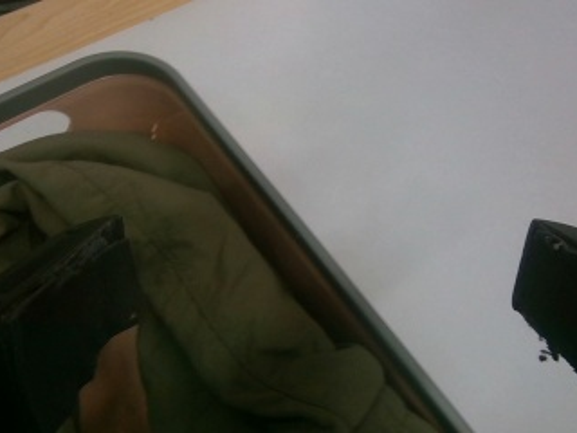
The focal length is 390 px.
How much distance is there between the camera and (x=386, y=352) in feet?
0.749

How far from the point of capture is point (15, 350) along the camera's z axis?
0.055 meters

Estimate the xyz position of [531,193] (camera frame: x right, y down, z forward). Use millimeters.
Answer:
(170, -16, 275)

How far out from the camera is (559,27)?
34.5 cm

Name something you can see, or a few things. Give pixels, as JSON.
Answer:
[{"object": "cloth", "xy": [219, 298]}]

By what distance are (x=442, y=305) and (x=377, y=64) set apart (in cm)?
19.5

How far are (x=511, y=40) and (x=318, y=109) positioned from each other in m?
0.188

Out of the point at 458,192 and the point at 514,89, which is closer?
the point at 458,192

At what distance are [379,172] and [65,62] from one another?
0.875 ft

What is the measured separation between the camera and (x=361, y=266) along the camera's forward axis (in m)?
0.247

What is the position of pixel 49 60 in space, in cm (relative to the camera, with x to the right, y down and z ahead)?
(-20.1, -13.1, 32.5)

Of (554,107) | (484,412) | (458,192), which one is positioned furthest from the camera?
(554,107)

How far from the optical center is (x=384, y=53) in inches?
12.67

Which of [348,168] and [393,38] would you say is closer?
[348,168]

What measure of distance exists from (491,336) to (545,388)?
0.039 metres

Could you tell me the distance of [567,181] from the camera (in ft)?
0.923

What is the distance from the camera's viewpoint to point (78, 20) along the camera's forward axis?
34.4cm

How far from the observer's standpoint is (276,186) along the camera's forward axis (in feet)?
0.874
